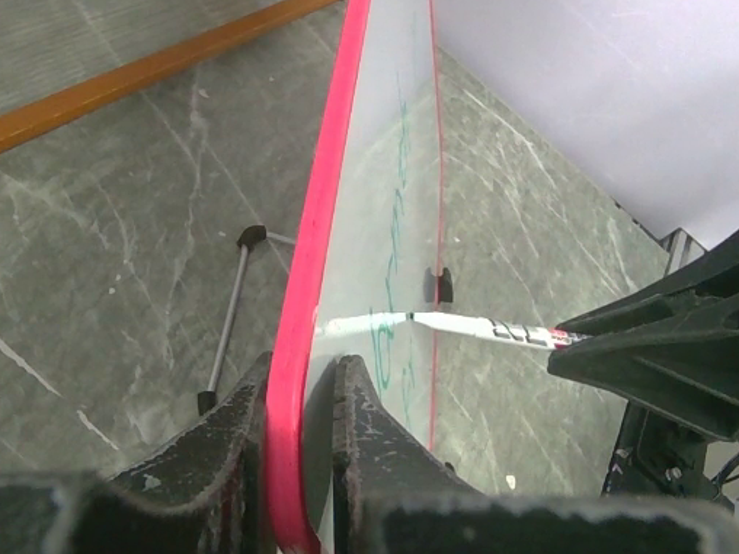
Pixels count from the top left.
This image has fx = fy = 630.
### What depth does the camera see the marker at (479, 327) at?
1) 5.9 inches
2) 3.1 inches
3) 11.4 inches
3

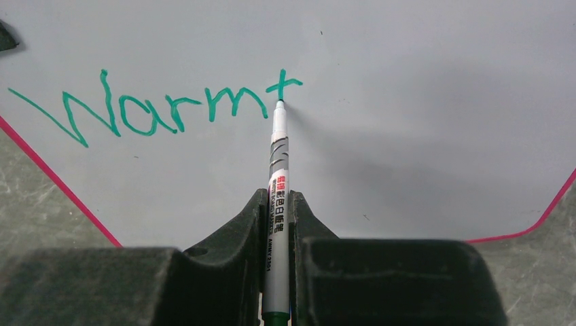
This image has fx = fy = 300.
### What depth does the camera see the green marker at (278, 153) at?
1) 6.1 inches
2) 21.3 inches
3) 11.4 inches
1

